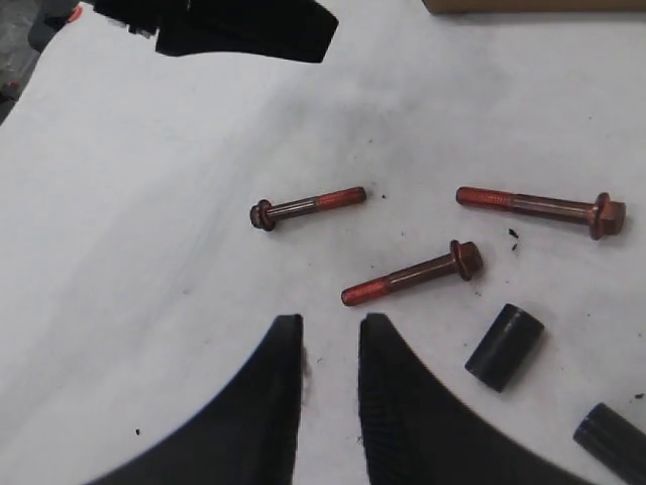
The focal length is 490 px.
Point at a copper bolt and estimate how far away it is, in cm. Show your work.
Position in the image: (265, 214)
Edge pixels: (250, 217), (361, 202)
Span in pixels = sqrt((361 - 250)^2 + (217 - 202)^2) = 112 px
Real span: about 6.9 cm
Depth = focal length * real span / span in pixels = 490 * 6.9 / 112 = 30.2 cm
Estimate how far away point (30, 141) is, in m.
0.521
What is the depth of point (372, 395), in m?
0.096
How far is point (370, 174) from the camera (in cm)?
28.8
